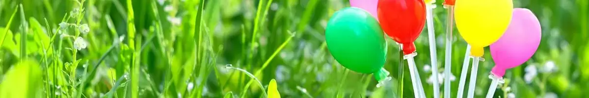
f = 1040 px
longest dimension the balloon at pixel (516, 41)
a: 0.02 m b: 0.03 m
b: 0.03 m

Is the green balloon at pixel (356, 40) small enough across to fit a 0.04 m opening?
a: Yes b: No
a: Yes

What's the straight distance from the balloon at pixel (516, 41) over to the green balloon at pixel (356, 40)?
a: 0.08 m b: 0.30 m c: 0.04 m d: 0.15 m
a: 0.08 m

